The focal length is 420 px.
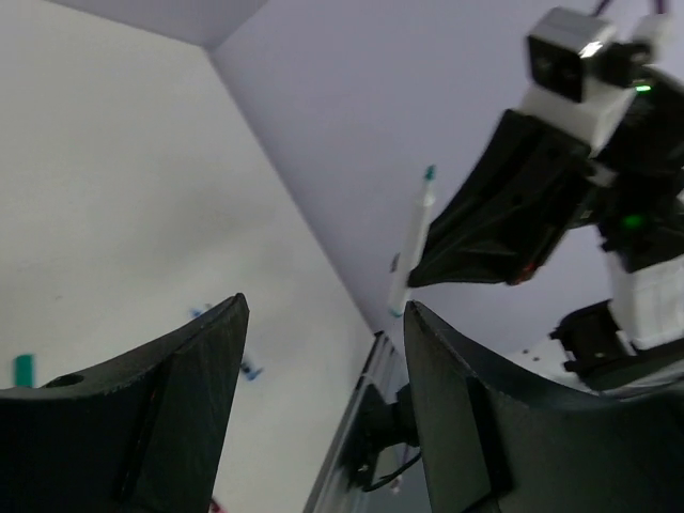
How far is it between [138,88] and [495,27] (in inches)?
23.71

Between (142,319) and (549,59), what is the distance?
0.419 m

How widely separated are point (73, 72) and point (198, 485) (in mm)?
572

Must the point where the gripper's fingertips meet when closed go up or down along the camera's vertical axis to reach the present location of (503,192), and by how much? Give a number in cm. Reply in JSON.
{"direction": "up", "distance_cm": 5.8}

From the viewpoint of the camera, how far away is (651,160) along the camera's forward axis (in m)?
0.278

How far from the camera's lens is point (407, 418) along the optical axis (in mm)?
643

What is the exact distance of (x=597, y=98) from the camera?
24.0 cm

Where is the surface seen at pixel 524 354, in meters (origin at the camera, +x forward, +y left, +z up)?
(0.572, -0.253, -0.131)

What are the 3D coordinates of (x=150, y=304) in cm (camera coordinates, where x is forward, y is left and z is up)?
(44.9, 20.5, -4.8)

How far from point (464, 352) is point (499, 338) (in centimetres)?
87.8

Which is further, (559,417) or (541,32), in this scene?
(541,32)

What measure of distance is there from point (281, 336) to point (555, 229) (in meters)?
0.445

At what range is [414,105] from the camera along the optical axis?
80.3 centimetres

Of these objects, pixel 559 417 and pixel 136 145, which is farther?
pixel 136 145

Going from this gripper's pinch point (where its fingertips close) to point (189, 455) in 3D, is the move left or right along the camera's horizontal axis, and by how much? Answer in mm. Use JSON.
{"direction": "left", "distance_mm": 29}

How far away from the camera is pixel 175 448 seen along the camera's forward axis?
90mm

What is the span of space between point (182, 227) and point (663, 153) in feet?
1.654

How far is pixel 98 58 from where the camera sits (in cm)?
55.8

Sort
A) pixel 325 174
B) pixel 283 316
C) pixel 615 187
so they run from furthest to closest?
1. pixel 325 174
2. pixel 283 316
3. pixel 615 187

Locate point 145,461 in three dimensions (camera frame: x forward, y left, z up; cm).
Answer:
(7.6, 3.6, -3.7)

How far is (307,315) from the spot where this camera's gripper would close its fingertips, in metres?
0.576

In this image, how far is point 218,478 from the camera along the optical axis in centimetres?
42.3

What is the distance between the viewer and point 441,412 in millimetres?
95

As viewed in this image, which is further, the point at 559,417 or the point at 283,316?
the point at 283,316

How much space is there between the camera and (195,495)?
10.1 cm

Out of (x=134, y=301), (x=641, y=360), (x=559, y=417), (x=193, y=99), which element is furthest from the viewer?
(x=193, y=99)

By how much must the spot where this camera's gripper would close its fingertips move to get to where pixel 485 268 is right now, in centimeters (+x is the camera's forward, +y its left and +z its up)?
(13.6, -10.5, 1.1)
